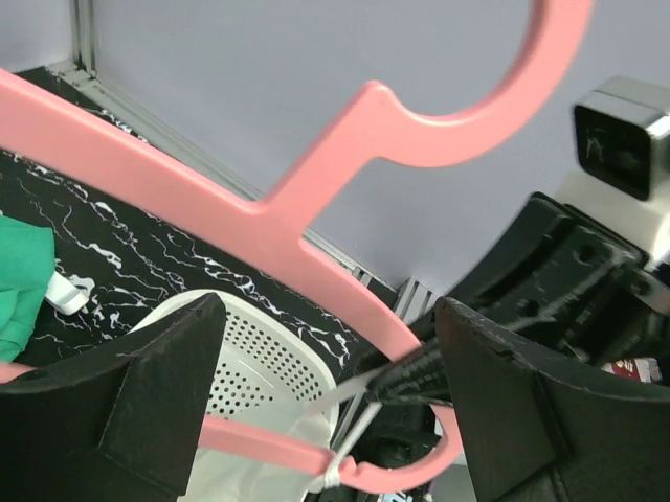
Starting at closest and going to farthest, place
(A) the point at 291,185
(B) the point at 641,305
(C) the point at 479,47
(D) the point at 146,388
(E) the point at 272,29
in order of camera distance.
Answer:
(D) the point at 146,388 < (A) the point at 291,185 < (B) the point at 641,305 < (C) the point at 479,47 < (E) the point at 272,29

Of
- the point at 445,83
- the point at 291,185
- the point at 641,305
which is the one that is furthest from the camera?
the point at 445,83

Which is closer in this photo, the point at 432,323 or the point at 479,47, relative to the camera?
the point at 432,323

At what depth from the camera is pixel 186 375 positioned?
0.378 ft

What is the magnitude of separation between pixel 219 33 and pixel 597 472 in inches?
27.75

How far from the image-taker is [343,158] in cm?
11.6

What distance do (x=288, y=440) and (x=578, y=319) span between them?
148 millimetres

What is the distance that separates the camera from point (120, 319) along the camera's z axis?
1.679 ft

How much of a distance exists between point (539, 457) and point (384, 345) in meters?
0.10

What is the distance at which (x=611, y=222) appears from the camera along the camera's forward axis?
0.18 meters

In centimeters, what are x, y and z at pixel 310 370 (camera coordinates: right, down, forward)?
(-3.2, 14.2, 49.8)

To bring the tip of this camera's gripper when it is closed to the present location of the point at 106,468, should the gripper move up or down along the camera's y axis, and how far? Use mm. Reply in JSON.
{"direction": "down", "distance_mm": 20}

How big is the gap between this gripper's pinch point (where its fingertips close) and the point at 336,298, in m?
0.004

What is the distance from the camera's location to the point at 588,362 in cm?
18.3

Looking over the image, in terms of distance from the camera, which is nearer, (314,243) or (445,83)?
(445,83)

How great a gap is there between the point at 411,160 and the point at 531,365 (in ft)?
0.21

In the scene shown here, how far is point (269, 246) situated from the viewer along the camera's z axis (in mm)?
125

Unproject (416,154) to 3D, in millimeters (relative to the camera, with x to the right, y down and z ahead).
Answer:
(24, -30, 121)

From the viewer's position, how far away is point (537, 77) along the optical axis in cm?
12.1

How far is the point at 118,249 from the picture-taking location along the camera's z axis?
0.56 metres

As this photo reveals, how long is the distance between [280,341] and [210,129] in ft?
1.45

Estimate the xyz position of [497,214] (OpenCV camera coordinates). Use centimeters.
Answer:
(24.0, -6.0, 60.6)

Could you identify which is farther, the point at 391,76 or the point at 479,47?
the point at 391,76

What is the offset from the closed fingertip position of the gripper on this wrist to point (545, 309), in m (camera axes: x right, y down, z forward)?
(0.091, 0.004, 0.023)

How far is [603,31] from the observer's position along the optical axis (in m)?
0.42

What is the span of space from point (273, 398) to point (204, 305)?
0.43 meters

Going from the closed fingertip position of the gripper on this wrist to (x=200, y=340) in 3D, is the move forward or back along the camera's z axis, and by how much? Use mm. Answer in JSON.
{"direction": "back", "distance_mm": 23}
